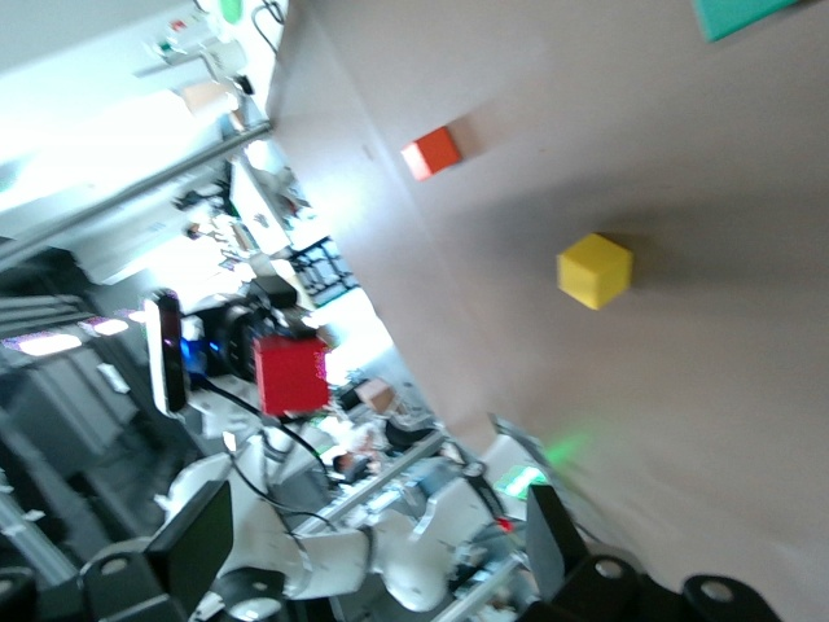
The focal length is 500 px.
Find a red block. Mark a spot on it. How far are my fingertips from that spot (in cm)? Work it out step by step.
Where the fingertips would meet: at (384, 495), depth ≈ 16.4 cm
Red block: at (433, 152), depth ≈ 65.3 cm
Ahead = object depth - fingertip depth = 65.3 - 16.4 = 48.9 cm
Right of the fingertips ≈ 3.1 cm
Down from the fingertips ≈ -26.9 cm
Distance = √(ahead² + right² + down²) = √(48.9² + 3.1² + (-26.9)²) = 55.9 cm
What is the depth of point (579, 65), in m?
0.424
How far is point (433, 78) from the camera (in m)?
0.621
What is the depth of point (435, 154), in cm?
65.4
